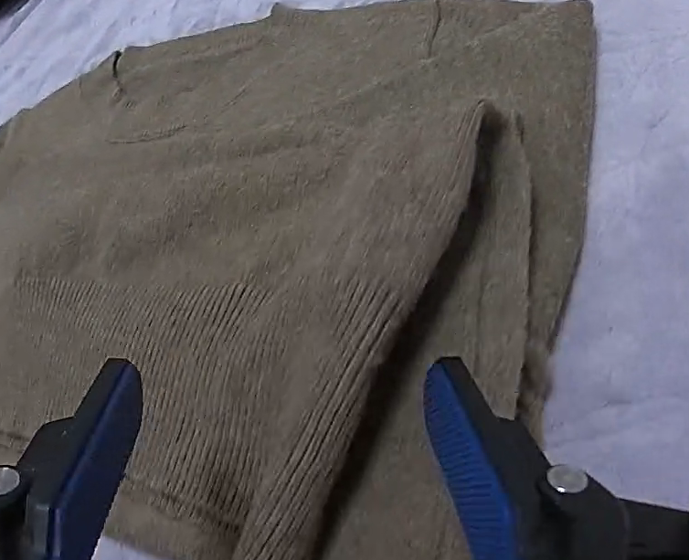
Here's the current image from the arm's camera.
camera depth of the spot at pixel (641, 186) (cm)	16.4
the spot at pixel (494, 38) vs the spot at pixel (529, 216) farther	spot at pixel (494, 38)
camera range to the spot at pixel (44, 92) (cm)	40.3
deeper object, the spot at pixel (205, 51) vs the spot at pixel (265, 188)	spot at pixel (205, 51)
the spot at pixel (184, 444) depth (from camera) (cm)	16.3
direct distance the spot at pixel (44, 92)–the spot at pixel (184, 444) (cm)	37.5
